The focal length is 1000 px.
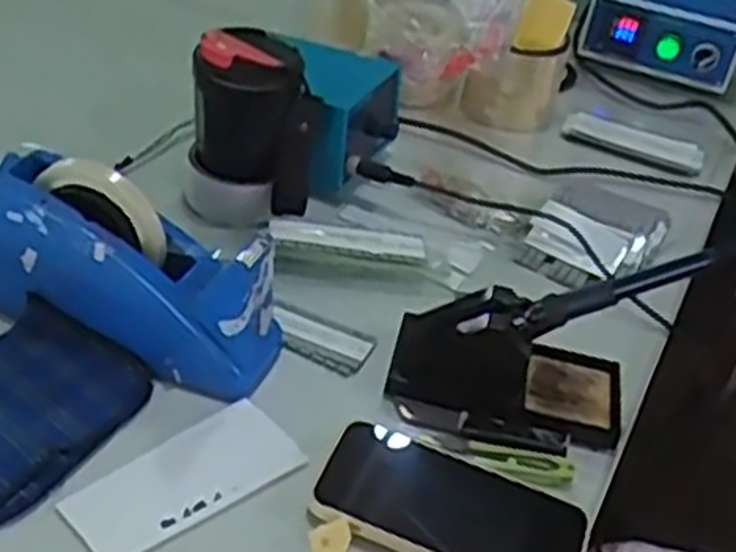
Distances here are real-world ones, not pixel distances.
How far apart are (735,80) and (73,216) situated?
903mm

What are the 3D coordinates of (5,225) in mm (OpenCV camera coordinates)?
(-242, -34, 658)

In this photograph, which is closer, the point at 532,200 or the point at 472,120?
the point at 532,200

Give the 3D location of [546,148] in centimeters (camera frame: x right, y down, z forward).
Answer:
(18.0, -12.8, 101.3)

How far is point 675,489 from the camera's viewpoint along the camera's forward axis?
1.567 m

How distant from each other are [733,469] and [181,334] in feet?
3.548

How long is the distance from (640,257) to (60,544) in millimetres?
546

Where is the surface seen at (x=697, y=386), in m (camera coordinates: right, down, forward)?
(0.443, 0.148, 1.361)

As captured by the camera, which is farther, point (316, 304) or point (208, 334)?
point (316, 304)

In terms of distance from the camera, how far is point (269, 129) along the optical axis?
2.516 ft

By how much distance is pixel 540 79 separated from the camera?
96.4cm

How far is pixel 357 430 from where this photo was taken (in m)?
0.644

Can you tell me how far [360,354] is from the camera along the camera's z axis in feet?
2.363

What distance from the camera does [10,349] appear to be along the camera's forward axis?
26.26 inches

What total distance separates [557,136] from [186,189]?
0.399m

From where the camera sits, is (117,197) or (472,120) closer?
(117,197)

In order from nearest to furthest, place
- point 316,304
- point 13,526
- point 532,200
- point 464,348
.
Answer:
point 13,526
point 464,348
point 316,304
point 532,200

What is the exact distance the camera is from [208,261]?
641 mm

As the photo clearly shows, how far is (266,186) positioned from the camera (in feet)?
2.592

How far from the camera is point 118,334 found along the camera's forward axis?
0.668 metres

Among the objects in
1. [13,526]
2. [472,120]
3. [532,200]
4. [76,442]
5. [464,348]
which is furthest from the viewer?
[472,120]

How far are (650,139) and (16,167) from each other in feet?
2.170

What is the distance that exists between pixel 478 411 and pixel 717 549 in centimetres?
113.0
